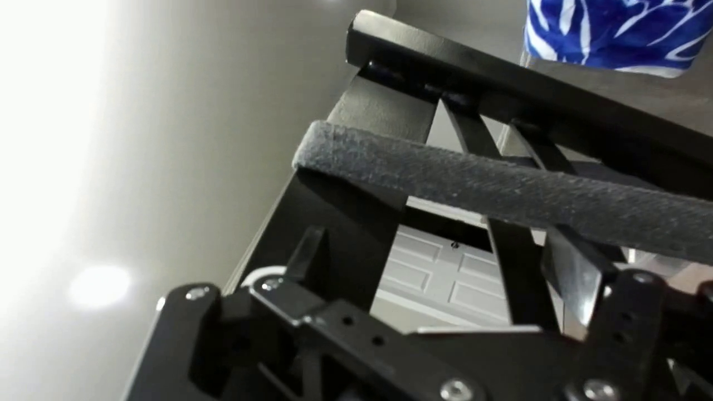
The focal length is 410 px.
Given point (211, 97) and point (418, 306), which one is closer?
point (211, 97)

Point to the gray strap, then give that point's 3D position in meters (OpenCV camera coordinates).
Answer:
[501,186], at (0.055, -0.006, 0.158)

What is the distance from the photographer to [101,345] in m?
2.25

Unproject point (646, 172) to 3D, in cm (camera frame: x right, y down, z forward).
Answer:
(15.3, -1.5, 21.8)

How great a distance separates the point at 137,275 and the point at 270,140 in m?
1.41

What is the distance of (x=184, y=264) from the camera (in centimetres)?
270.2

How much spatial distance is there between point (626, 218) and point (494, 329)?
86 millimetres

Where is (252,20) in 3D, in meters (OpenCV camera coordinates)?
(-0.701, -1.184, 2.678)

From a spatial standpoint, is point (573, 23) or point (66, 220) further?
point (66, 220)

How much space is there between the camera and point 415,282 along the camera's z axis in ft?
10.25

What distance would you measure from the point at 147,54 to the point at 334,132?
2.23 meters

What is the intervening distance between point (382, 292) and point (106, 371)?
1.78 metres

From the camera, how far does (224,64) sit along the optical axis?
254.9 centimetres

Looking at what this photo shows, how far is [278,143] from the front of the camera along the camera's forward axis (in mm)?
3385

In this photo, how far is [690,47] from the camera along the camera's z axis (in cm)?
97.5

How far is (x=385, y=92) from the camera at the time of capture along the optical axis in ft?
0.75

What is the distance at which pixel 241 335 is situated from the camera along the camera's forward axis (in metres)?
0.11
